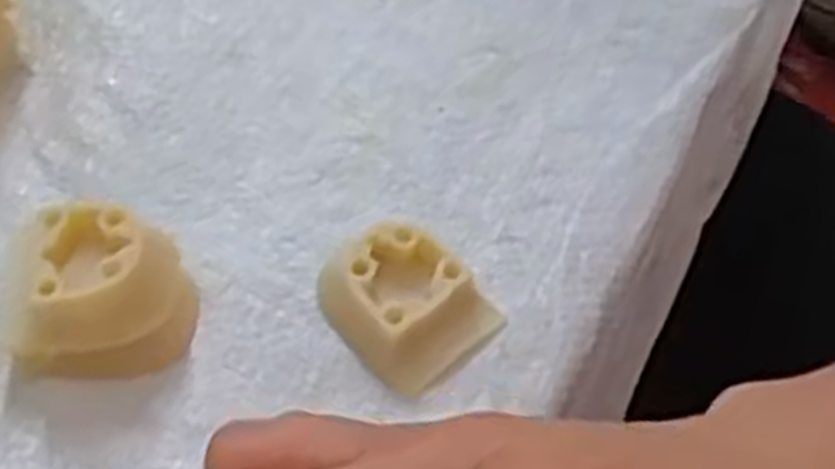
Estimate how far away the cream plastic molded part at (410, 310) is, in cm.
31.7
